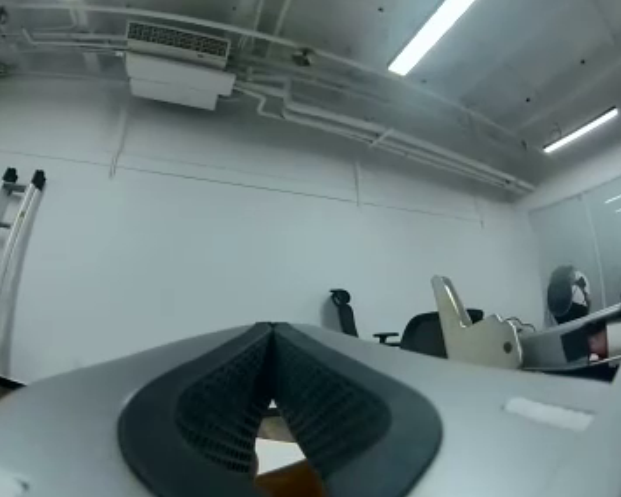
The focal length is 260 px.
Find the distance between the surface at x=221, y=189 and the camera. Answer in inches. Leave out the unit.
93.6
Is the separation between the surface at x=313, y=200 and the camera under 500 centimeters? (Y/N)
Y
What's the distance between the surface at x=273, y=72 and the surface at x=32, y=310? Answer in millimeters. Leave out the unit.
3118
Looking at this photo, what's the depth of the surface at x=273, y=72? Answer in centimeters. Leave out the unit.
219.7
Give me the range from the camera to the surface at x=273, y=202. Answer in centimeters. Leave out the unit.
256.5
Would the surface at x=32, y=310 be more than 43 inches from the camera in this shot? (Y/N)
Y
